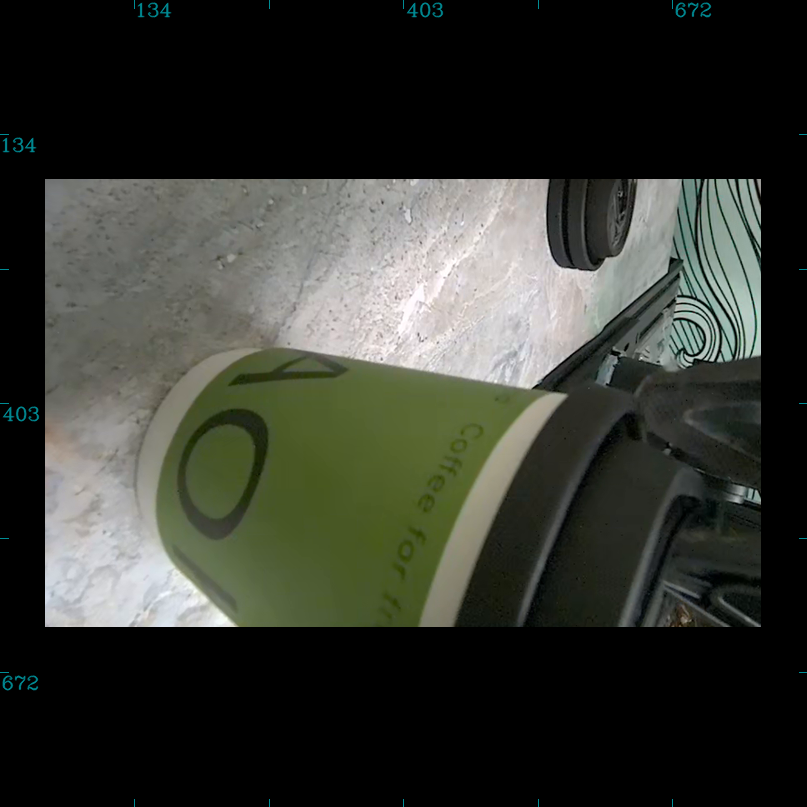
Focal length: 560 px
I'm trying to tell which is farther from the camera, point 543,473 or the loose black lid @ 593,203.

Depth comparison of point 543,473 and the loose black lid @ 593,203: the farther is the loose black lid @ 593,203.

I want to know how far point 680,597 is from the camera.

Point 680,597 lies at roughly 11.9 cm from the camera.

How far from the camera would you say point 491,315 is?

The distance from the camera to point 491,315 is 29.0 cm.

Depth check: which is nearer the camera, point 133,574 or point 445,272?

Between point 445,272 and point 133,574, the nearer to the camera turns out to be point 133,574.

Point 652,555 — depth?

The range from the camera to point 652,555 is 8.7 cm.

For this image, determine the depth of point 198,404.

Looking through the camera, point 198,404 is about 14.5 cm away.

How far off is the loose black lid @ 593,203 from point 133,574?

The segment joining point 133,574 and the loose black lid @ 593,203 has a length of 28.0 cm.

